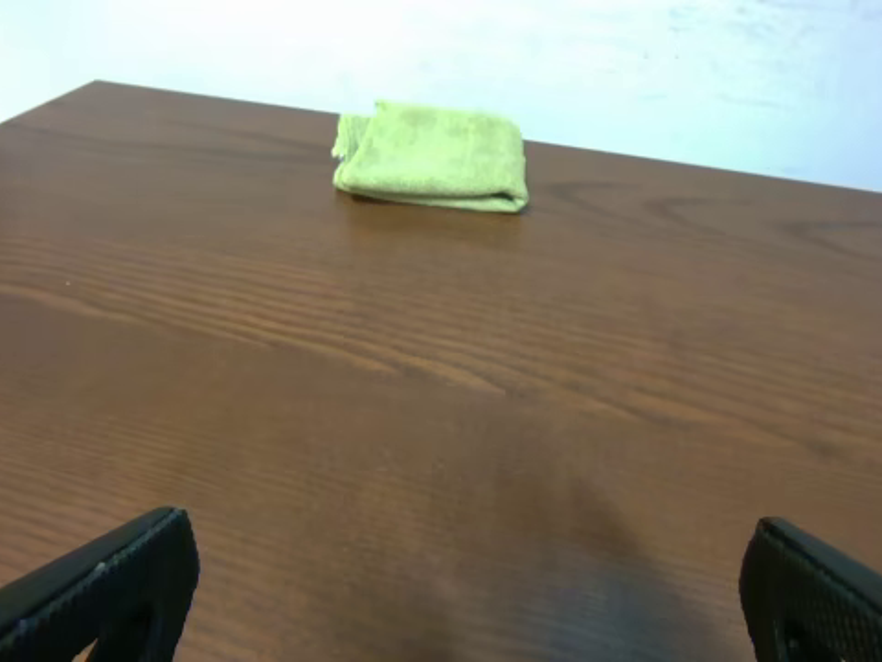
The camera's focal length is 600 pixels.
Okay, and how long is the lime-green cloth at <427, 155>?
6.2 inches.
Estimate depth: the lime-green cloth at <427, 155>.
18.6 inches.
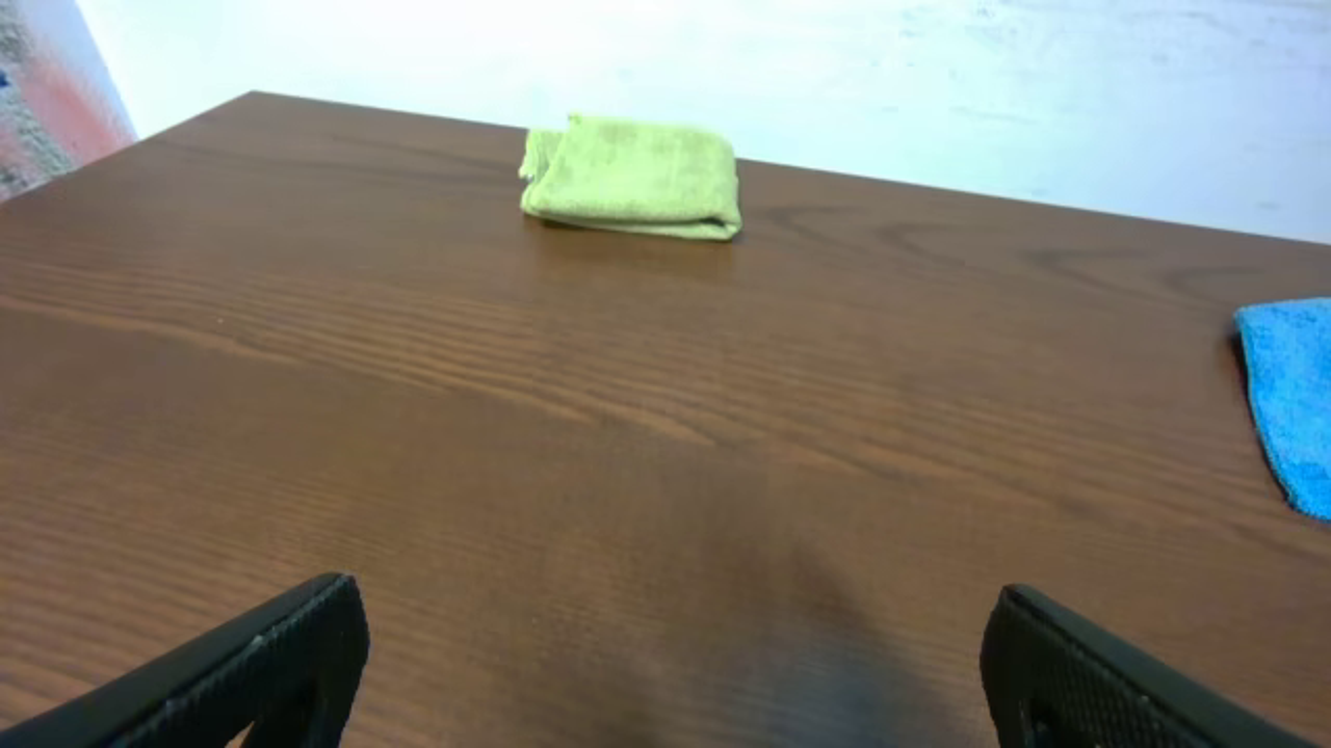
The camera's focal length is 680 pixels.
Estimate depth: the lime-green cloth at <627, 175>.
18.6 inches.
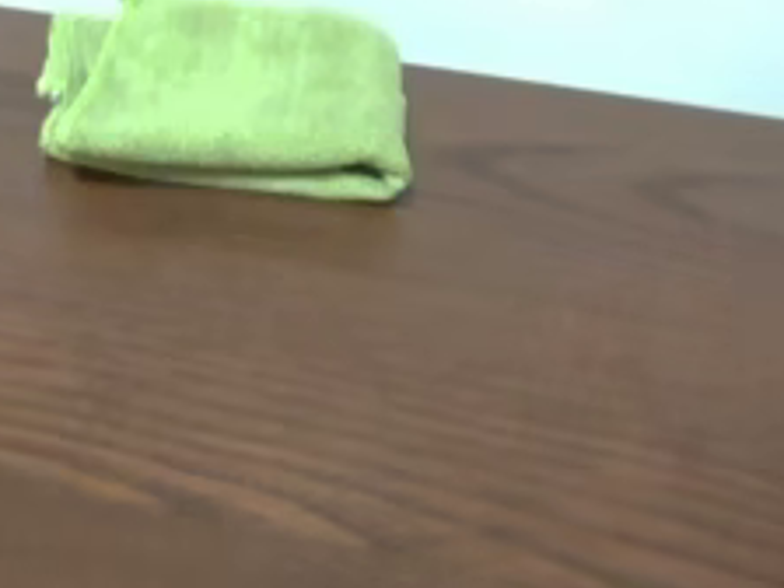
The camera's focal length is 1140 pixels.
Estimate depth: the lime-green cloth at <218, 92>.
18.6 inches.
